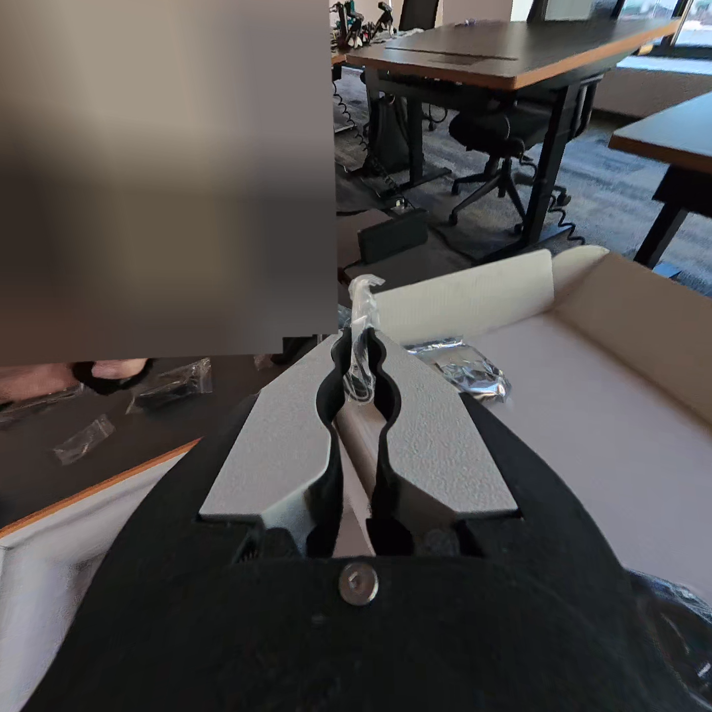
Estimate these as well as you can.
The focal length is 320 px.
Is it the case that the office chair at (495, 151) lies farther from the camera than the dark table at (31, 486)?
=> Yes
Estimate the camera's range to pixel (397, 147). [centimetres] Tell me briefly.
=> Maybe 236.3 centimeters.
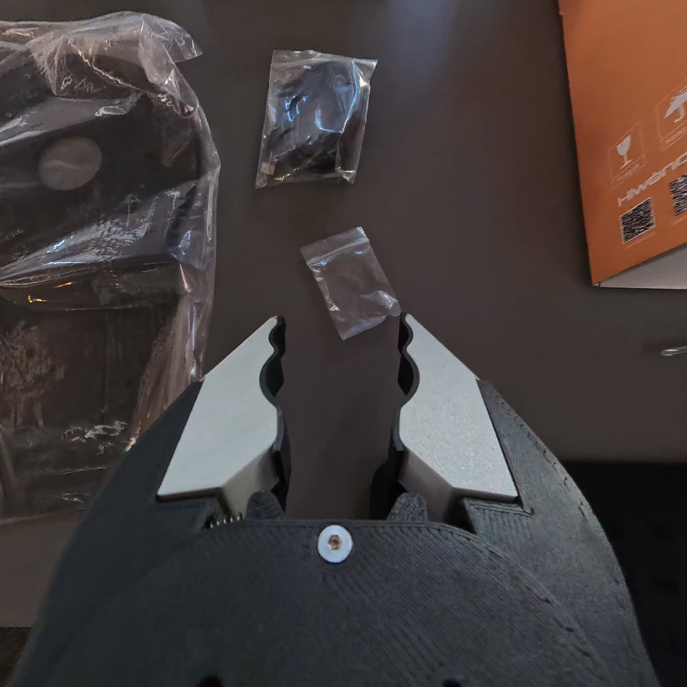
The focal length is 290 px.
Estimate the camera's range to the dark table at (464, 186). [centimetres] Tell me briefly.
=> Maybe 18.4 centimeters.
